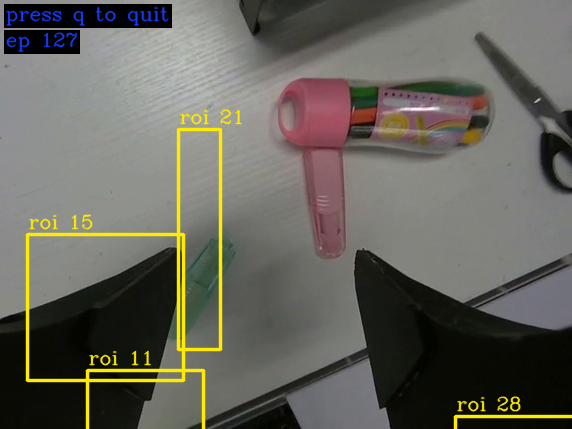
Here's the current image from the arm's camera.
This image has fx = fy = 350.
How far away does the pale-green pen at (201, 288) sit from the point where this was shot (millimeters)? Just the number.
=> 253
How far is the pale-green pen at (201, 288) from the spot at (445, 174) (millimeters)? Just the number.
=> 206
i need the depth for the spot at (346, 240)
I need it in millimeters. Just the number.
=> 274
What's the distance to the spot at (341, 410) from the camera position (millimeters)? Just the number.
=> 307
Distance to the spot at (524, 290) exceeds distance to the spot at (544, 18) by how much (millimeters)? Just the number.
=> 51
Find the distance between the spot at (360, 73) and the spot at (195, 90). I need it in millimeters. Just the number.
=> 115
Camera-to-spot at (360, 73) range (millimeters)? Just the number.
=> 247
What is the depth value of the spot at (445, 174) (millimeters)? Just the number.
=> 273
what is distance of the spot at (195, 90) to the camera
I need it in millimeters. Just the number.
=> 233
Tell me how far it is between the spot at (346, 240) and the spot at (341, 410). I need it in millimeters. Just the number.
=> 156
